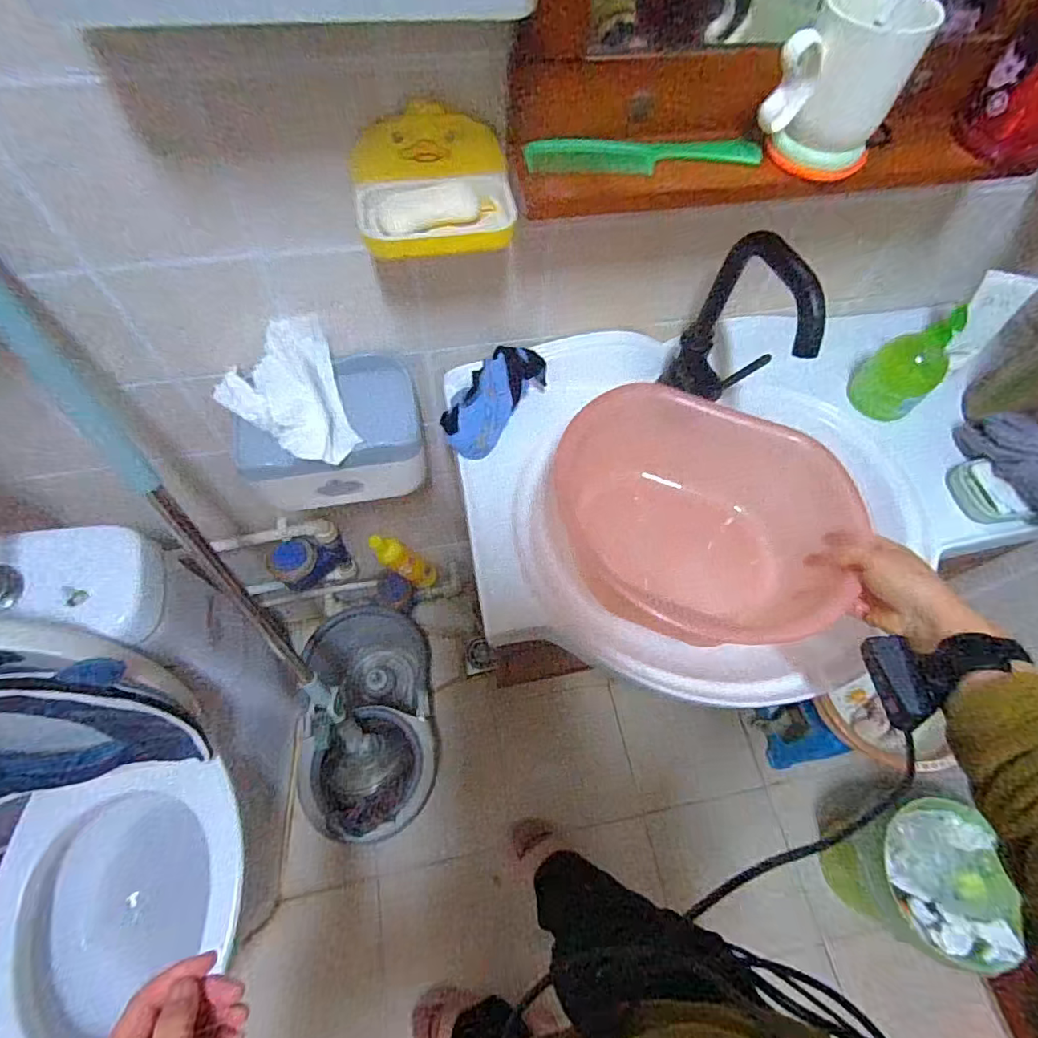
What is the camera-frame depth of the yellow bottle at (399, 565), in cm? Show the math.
Edges: (369, 539), (436, 584)
Physical size across the view ≈ 17.6 cm
Size in the image = √((436 - 369)² + (584 - 539)²) = 81 px
Focal length ≈ 530 px
Distance = focal length × physical size / size in the image = 530 × 17.6 / 81 = 115.2 cm
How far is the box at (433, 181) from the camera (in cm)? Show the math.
Edges: (350, 180), (509, 180)
Physical size across the view ≈ 14.1 cm
Size in the image = 509 - 350 = 159 px
Distance = focal length × physical size / size in the image = 530 × 14.1 / 159 = 47.0 cm
